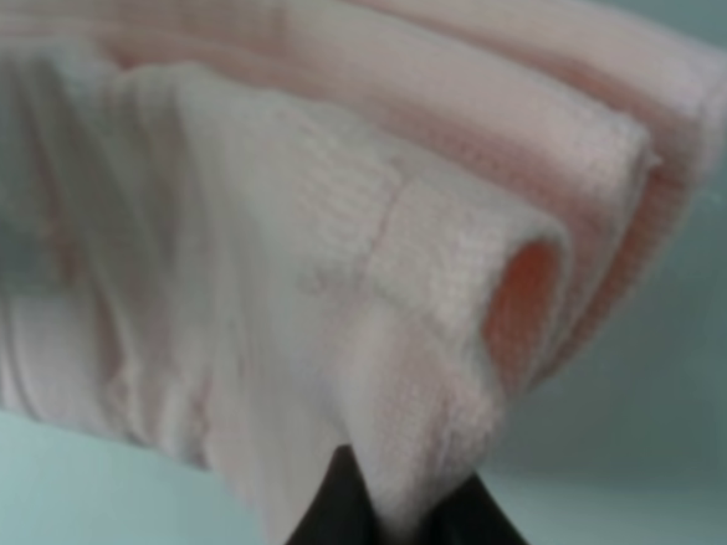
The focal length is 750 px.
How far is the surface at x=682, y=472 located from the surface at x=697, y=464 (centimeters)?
approximately 0.4 cm
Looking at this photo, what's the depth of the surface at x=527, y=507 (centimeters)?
approximately 19.7 cm
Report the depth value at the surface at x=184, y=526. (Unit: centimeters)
approximately 24.4 cm
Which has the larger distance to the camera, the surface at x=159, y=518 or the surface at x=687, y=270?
the surface at x=159, y=518
